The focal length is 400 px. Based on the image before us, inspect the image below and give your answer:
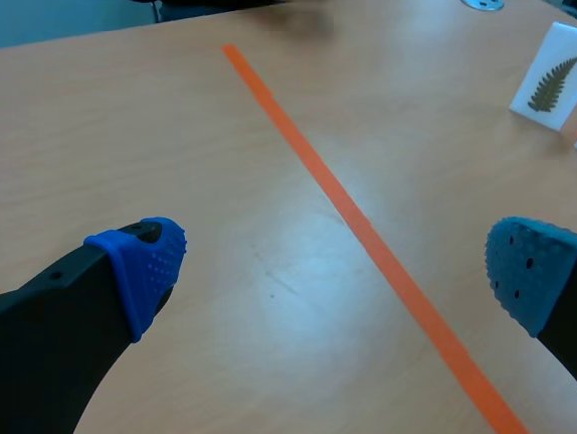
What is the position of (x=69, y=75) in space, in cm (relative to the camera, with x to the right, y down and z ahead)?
(-25.7, -16.7, 47.1)

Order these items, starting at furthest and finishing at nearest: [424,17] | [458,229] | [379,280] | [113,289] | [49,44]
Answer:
[424,17], [49,44], [458,229], [379,280], [113,289]

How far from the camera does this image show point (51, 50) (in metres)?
0.498

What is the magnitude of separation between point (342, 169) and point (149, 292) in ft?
1.050

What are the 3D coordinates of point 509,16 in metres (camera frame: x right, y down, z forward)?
(0.372, -0.338, 0.644)

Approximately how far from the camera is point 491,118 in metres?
0.468

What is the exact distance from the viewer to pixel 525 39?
1.957 feet

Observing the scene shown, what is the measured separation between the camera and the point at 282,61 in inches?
20.26

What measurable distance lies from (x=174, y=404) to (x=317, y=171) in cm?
23.9

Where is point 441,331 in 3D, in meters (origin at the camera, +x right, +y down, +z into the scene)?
(0.118, 0.089, 0.299)

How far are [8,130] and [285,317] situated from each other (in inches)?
13.62

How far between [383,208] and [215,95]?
0.239 meters

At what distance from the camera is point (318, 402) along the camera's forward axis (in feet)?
0.870

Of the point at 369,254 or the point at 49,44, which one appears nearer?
the point at 369,254

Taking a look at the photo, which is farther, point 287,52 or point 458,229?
point 287,52

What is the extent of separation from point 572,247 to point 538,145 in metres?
0.436

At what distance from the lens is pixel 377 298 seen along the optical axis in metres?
0.314

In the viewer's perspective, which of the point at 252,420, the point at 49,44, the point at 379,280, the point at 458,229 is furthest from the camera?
the point at 49,44

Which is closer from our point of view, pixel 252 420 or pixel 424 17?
pixel 252 420

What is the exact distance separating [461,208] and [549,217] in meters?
0.089

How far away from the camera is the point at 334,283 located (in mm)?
321

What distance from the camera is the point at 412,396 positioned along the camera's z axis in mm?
270

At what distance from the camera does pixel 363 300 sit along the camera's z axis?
31.3 cm
